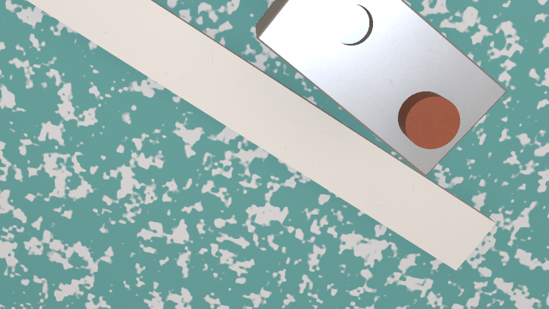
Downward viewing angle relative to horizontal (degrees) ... 74°
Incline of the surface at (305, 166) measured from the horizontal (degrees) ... 0°
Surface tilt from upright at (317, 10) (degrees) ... 90°
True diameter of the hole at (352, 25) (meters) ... 0.01 metres
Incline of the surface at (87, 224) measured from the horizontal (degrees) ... 0°
